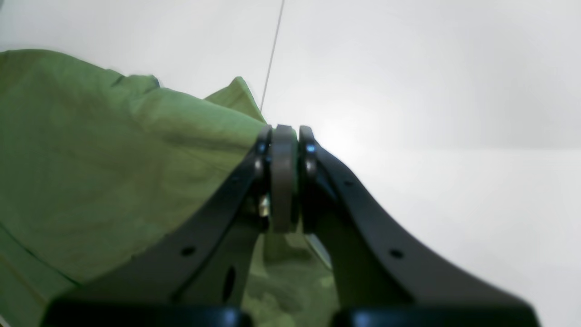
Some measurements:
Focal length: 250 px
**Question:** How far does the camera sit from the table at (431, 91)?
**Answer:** The range from the camera to the table at (431, 91) is 202 mm.

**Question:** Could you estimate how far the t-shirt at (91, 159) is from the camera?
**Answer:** The range from the camera to the t-shirt at (91, 159) is 236 mm.

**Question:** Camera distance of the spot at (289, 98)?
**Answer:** The distance between the camera and the spot at (289, 98) comes out to 222 mm.

